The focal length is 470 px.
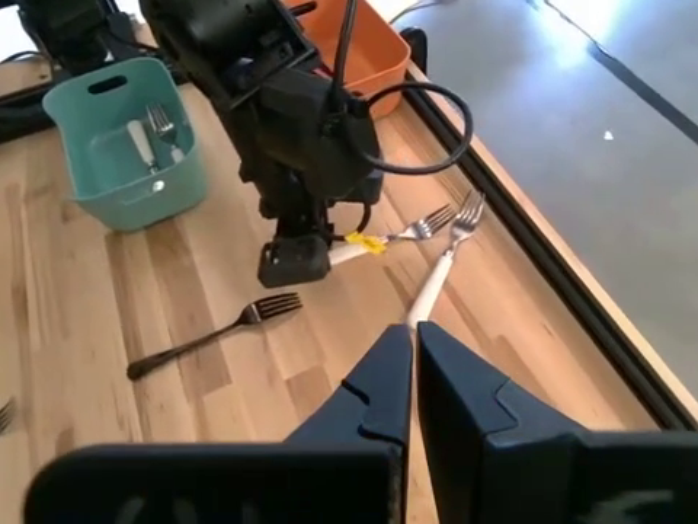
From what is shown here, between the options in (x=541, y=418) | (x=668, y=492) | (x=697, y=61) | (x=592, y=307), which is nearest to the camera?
(x=668, y=492)

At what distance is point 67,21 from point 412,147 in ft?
1.41

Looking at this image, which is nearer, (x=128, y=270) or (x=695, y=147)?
(x=128, y=270)

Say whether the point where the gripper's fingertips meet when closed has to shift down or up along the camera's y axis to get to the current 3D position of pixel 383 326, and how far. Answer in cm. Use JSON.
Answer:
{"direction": "down", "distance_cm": 4.4}

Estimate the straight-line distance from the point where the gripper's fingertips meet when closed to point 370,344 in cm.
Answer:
34.7

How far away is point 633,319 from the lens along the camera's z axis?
132.6 cm

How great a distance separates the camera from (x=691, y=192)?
152.9 cm

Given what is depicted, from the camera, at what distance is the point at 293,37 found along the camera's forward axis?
0.32 metres

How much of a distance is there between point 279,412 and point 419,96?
0.42 metres

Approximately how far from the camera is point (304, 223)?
42.1cm

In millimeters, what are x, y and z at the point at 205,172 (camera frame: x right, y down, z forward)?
(-175, -110, 584)

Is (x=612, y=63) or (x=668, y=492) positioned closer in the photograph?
(x=668, y=492)

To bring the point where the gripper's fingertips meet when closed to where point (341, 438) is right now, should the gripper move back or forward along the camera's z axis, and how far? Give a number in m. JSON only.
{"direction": "back", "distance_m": 0.051}

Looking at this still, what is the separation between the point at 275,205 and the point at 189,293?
15.6 cm

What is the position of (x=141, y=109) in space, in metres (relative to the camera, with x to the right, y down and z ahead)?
(-0.270, -0.199, 0.624)

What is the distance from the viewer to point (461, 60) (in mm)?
1980

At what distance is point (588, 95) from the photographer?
5.927ft

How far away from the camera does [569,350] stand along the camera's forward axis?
0.43 metres

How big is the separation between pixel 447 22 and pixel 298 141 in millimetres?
2129

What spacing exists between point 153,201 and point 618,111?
5.985 ft

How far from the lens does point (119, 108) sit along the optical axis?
61.6 centimetres

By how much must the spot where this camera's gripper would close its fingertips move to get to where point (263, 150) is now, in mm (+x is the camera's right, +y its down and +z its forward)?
(-76, -99, 234)

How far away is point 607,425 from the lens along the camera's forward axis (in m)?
0.39

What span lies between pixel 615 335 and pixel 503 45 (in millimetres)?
1927

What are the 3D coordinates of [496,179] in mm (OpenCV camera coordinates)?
(165, -92, 519)

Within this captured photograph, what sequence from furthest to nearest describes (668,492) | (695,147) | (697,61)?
1. (697,61)
2. (695,147)
3. (668,492)
